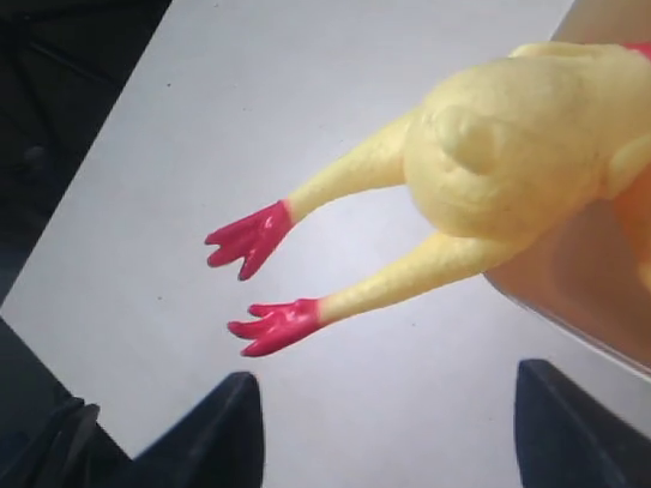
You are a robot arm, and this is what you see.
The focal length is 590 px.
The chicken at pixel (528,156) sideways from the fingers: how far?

57 mm to the right.

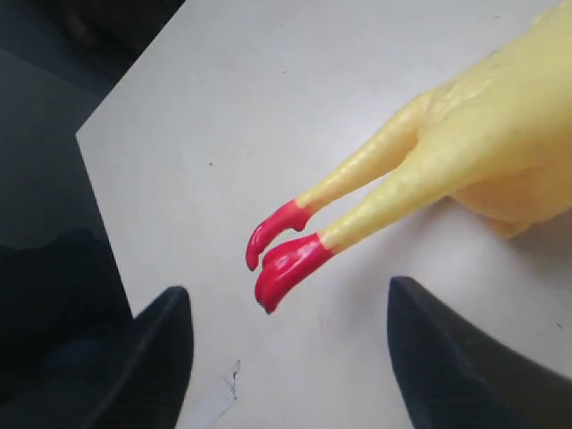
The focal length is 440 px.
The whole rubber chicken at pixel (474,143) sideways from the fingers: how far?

67 mm to the right.

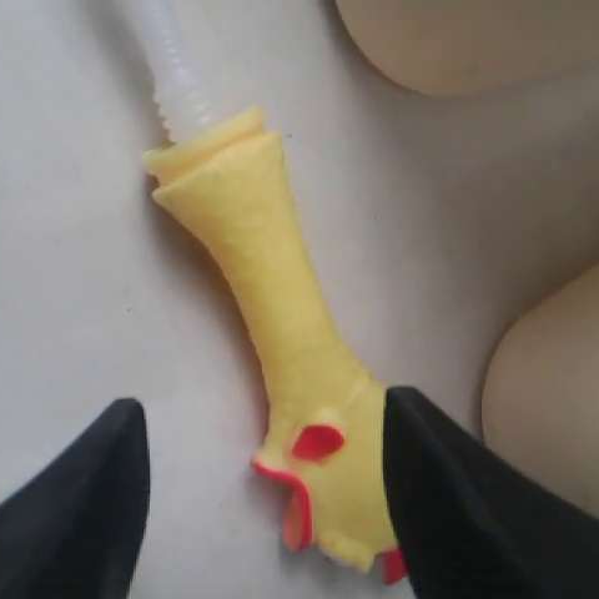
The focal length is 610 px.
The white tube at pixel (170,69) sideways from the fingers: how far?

25 mm to the left.

